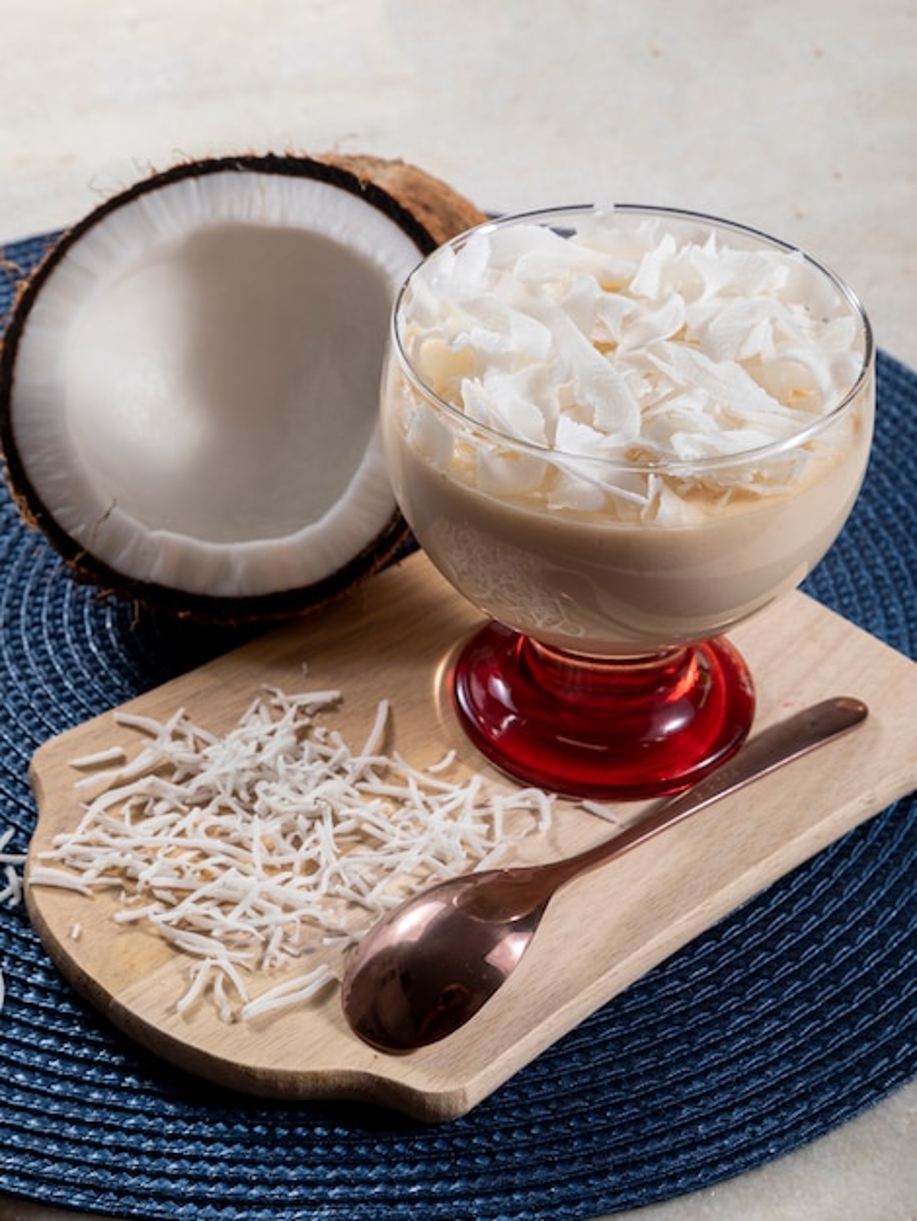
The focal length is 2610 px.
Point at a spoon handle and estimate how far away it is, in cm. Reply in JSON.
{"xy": [728, 779], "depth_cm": 53.4}
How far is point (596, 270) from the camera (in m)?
0.524
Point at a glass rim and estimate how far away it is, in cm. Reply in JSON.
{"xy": [656, 461], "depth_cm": 48.6}
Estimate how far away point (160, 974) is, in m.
0.495
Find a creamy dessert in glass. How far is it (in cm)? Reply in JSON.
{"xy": [623, 476], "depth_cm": 48.5}
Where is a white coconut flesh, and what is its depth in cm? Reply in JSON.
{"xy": [215, 385], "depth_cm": 60.9}
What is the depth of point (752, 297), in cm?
51.6
